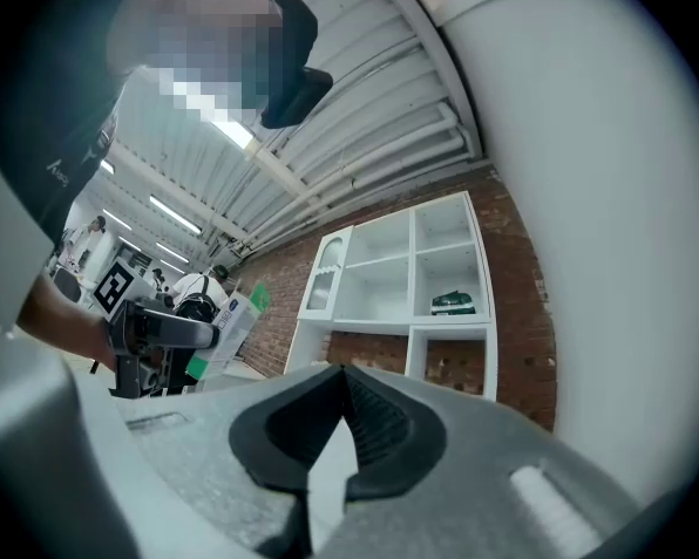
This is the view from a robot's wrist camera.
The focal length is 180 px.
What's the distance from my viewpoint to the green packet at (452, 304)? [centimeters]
Around 62.5 centimeters.
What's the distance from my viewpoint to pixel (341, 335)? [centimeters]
Around 126.6 centimeters.
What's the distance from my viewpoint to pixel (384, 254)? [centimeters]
Around 127.6 centimeters.
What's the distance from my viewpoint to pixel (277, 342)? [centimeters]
Around 171.8 centimeters.
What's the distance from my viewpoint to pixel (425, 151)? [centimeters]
Around 116.3 centimeters.
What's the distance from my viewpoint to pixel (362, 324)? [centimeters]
Around 84.6 centimeters.
